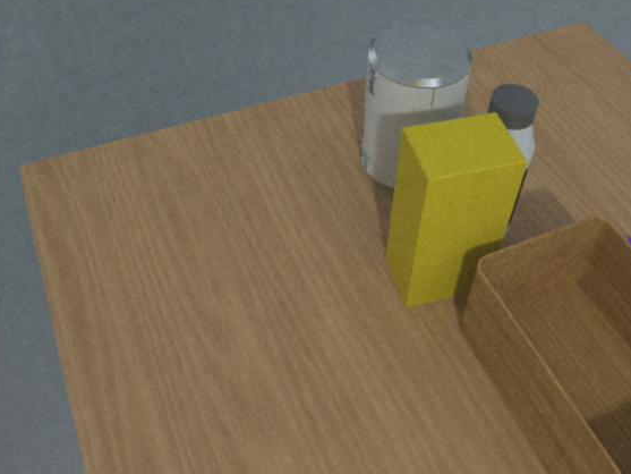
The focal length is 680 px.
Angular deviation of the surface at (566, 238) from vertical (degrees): 0°
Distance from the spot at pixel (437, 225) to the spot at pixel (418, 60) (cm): 12.9 centimetres
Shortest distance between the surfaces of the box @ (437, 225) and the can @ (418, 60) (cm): 5.4 centimetres
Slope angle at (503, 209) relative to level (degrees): 90°
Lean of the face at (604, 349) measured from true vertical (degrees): 90°
